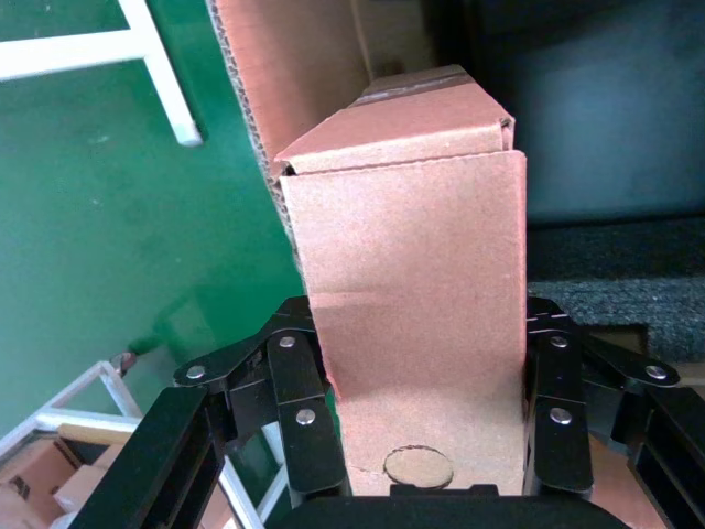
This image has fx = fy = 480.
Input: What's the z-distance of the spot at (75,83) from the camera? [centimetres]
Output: 126.2cm from the camera.
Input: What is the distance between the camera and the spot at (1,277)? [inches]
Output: I'd say 74.4in.
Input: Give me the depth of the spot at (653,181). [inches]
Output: The depth is 15.4in.
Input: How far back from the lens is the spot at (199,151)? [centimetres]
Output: 124.8cm or so.
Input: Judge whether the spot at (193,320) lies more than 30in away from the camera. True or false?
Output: True.
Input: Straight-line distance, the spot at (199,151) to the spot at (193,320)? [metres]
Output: About 0.628m apart.
